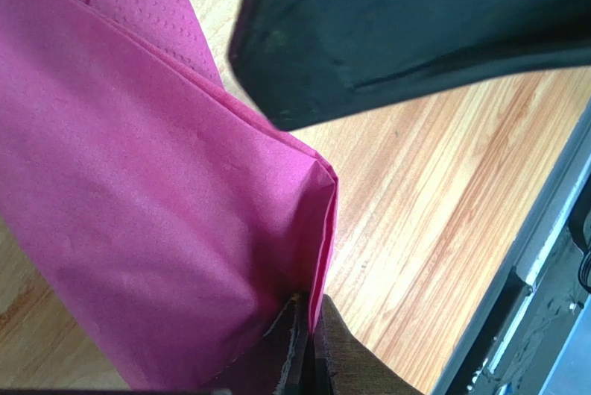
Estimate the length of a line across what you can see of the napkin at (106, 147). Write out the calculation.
Real size ≈ 5.3 cm
Opposite edges: (7, 225), (215, 64)
Size in the image = √((215 − 7)² + (225 − 64)²) = 263 px
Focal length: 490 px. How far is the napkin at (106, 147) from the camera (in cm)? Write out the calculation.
Depth = focal length × real size / size in the image = 490 × 5.3 / 263 = 9.9 cm
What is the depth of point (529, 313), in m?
0.301
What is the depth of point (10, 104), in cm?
8.0
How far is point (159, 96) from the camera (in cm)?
9.7
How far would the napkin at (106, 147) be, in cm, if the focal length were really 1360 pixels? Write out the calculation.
Depth = focal length × real size / size in the image = 1360 × 5.3 / 263 = 27.4 cm
